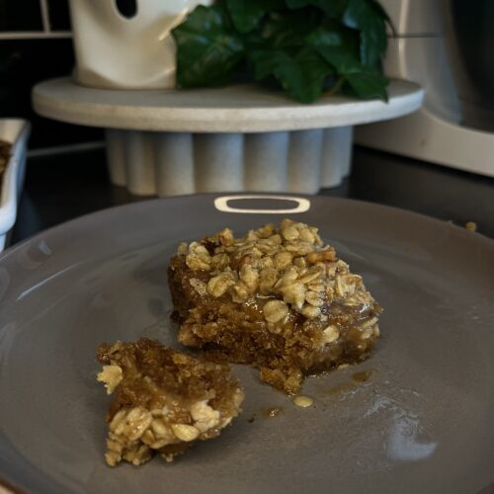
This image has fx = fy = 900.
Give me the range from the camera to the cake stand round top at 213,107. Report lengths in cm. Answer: 66.5 cm
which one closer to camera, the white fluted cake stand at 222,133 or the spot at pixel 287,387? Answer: the spot at pixel 287,387
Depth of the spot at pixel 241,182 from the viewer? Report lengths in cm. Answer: 73.0 cm
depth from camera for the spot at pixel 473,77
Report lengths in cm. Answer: 80.3 cm
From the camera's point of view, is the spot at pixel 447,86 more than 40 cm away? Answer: yes
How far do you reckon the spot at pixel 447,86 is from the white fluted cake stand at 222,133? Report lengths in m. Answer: 0.260 m
